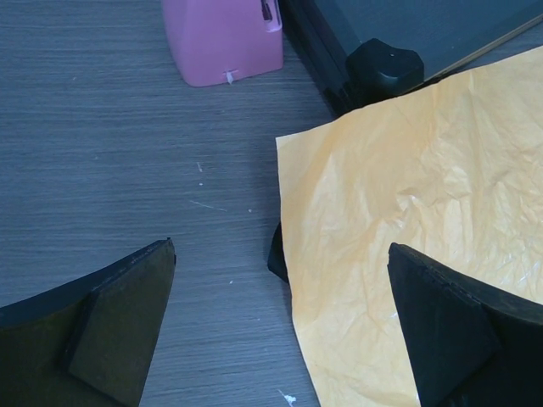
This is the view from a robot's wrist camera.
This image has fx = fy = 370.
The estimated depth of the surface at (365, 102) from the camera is 12.6 in.
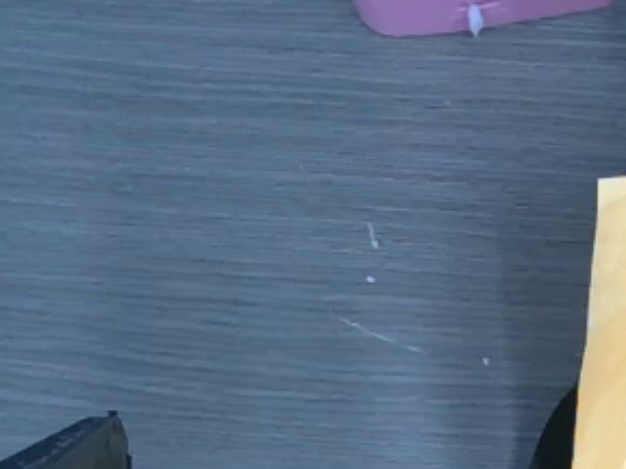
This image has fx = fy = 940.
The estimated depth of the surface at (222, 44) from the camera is 15.9 in.
